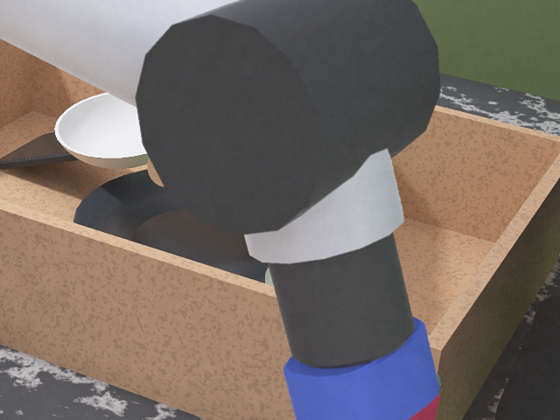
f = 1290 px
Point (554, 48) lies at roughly 1.56 m from the camera.
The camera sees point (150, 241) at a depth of 1.16 m.
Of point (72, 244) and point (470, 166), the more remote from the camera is point (470, 166).
